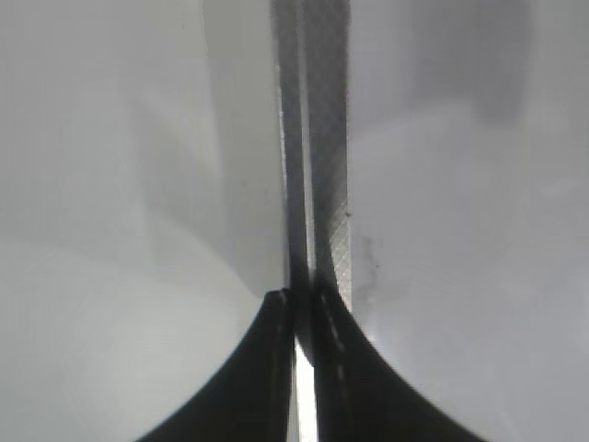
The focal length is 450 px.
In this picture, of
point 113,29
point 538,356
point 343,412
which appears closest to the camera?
point 343,412

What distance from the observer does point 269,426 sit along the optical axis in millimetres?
64

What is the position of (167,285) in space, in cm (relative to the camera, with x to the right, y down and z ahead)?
(-3.7, 2.4, 13.4)

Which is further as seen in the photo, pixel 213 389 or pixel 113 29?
pixel 113 29

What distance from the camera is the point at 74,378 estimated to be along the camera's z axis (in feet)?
0.469

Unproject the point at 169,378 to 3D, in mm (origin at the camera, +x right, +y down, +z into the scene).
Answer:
(-40, 55, 144)

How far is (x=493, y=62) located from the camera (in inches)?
4.68

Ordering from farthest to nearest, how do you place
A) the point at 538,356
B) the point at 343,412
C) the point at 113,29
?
the point at 538,356 → the point at 113,29 → the point at 343,412

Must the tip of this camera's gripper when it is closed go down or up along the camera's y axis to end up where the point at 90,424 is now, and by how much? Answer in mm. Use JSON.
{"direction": "down", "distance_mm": 39}

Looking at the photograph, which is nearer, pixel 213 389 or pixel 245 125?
pixel 213 389

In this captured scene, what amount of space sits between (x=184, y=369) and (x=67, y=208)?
0.199 ft

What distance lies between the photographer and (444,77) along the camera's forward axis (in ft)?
0.400

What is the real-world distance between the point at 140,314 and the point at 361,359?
79mm

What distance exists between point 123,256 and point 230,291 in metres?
0.033

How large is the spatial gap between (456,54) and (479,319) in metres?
0.084

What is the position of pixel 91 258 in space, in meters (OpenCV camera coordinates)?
(-0.058, 0.015, 0.130)

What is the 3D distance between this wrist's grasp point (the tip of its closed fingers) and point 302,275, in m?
0.015

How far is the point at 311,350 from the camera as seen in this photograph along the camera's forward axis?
13.0cm

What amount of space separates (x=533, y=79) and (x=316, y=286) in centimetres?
8.0

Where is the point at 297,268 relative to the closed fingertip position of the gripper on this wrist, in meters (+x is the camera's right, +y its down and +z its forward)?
(-0.001, -0.014, 0.008)

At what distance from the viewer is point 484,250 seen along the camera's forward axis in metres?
0.141

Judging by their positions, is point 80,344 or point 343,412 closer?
point 343,412

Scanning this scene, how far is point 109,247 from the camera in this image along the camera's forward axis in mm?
130

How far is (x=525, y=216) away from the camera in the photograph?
13.7 cm

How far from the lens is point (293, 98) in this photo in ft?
0.386

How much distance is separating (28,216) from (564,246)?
0.158m

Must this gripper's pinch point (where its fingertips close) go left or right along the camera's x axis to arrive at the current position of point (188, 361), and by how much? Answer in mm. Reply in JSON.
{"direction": "left", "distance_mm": 36}
